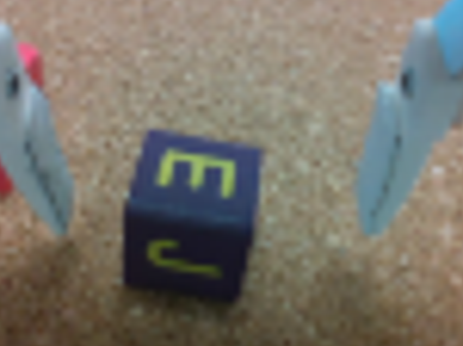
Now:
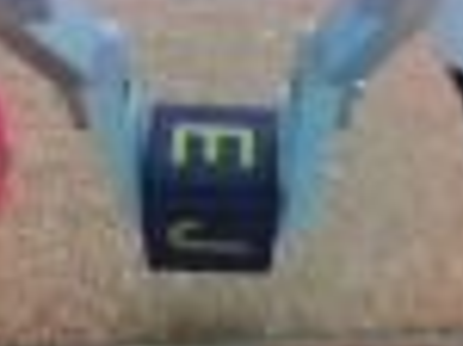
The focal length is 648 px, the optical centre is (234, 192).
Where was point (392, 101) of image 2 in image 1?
out of view
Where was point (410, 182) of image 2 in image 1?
out of view
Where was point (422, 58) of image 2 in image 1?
out of view
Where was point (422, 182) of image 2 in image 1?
out of view
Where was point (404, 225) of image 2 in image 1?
out of view
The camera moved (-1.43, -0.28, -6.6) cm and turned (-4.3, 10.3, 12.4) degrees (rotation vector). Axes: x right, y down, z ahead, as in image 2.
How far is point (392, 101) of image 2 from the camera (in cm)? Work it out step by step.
Match in image 1: out of view, so can't triangulate
Depth by eye ≈ 33.8 cm
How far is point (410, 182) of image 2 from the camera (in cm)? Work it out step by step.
Match in image 1: out of view, so can't triangulate
Depth by eye ≈ 30.0 cm
